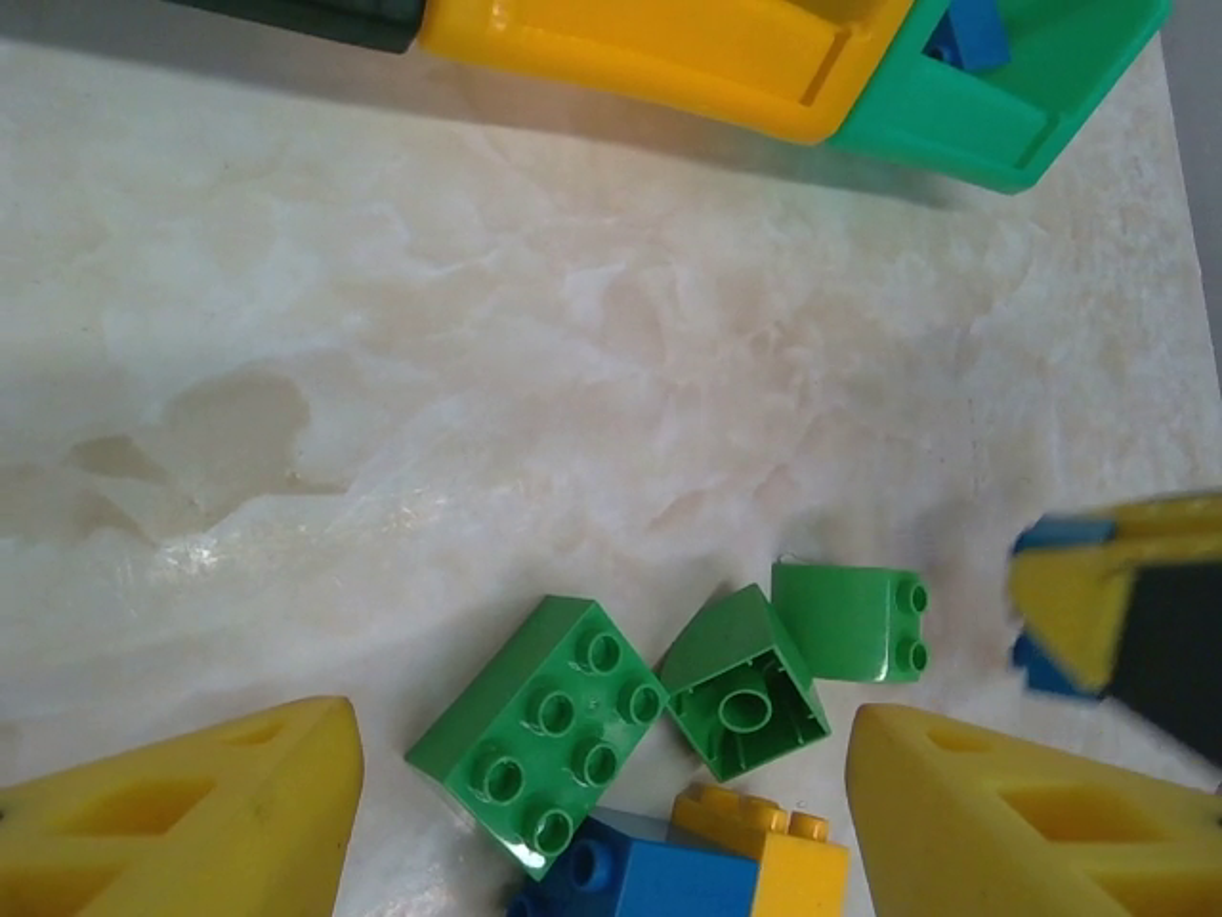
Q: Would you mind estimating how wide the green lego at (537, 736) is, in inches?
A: 1.8 inches
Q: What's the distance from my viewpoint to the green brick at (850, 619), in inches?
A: 8.1 inches
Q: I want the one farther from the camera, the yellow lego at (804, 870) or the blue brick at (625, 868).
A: the yellow lego
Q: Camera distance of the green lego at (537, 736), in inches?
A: 5.9 inches
